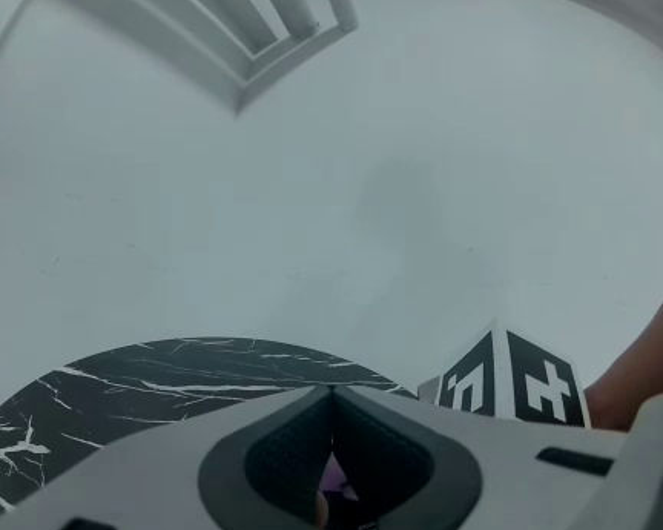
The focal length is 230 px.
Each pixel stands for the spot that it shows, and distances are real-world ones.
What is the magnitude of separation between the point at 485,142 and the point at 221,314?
1.229 m

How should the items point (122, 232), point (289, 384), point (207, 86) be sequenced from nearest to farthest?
point (289, 384) < point (122, 232) < point (207, 86)

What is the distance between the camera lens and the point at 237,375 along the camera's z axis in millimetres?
448

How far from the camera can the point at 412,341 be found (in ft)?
2.366

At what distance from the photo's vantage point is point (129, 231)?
609 millimetres

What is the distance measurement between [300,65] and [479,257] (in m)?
1.076

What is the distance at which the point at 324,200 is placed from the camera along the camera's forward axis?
824 millimetres

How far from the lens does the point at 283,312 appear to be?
0.876m

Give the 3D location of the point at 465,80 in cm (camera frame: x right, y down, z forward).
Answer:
(47.9, -67.2, 64.4)

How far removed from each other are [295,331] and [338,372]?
36.2 centimetres

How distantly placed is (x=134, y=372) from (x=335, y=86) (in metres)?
1.110

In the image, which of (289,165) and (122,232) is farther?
(289,165)

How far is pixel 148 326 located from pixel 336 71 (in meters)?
1.223

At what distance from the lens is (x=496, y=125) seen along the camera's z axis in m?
0.622

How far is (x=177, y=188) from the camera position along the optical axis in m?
0.762

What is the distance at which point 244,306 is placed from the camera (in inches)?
36.77

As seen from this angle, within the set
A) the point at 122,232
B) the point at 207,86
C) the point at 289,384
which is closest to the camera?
the point at 289,384

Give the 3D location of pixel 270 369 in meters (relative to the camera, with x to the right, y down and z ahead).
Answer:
(-0.142, 0.243, 0.500)

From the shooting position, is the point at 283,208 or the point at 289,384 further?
the point at 283,208

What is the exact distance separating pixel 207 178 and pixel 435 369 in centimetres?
115.3

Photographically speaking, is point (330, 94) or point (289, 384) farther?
point (330, 94)

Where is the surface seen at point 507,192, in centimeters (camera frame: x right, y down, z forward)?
(56.0, -23.7, 62.2)

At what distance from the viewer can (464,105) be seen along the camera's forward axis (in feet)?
2.145
